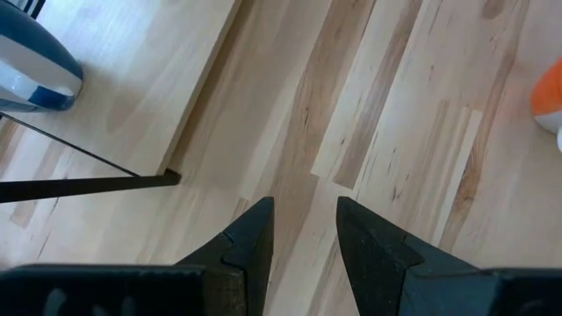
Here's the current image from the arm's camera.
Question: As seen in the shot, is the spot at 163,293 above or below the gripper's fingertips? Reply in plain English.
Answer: In the shot, the spot at 163,293 is below the gripper's fingertips.

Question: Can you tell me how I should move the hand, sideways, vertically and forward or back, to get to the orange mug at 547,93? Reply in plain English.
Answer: Go 20.8 centimetres right, 2.8 centimetres up and 14.2 centimetres forward.

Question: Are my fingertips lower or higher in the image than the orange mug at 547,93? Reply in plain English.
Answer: The fingertips are lower in the image.

